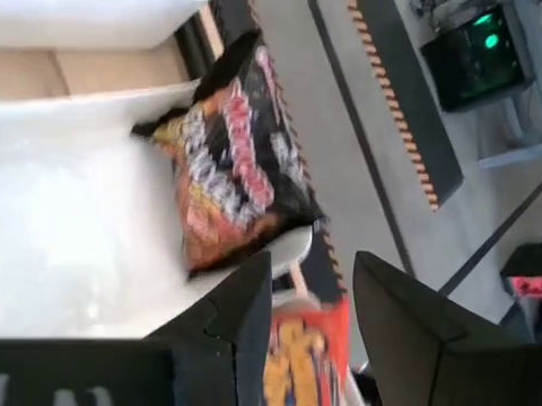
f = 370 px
Q: Check: the point at column 149, row 248 nearer than 15 cm to camera? (yes/no)
A: no
Q: How far does the point at column 420, row 327 sit from the black packet seen at column 232, row 160 (cm)? Number only.
A: 17.5
Q: Depth reading at the point at column 398, row 36 (cm)? Number only.
A: 208.7
Q: Distance to the point at column 353, row 171 exceeds distance to the black packet seen at column 232, row 160 by how much (cm)? Number only.
A: 144.7
Q: The point at column 405, row 51: less than 100 cm from camera? (yes/no)
A: no
Q: Report the depth difference of the point at column 90, row 79 with respect to the point at column 420, row 327. Use cm. Number only.
A: 20.1
